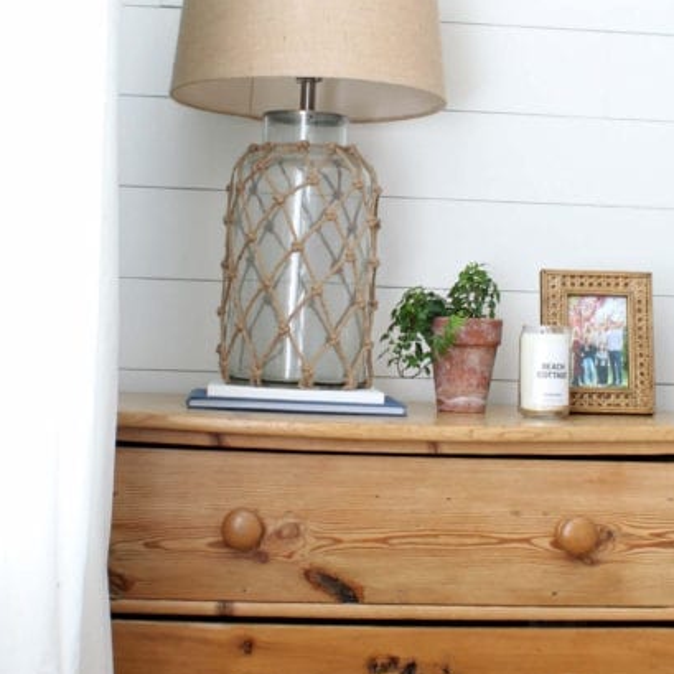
The table lamp at pixel <307, 81> lies at roughly 2.87 m from the camera.
The depth at the white book at pixel <295, 393> is 2.71 m.
The distance between the camera and the blue book at pixel <294, 402> comes out to 2.69 m.
The estimated depth of the spot at pixel <277, 455> from the camera is 2.62 m.
Measured from the camera, the closer of the spot at pixel <65, 172> and the spot at pixel <221, 582> is the spot at pixel <65, 172>.
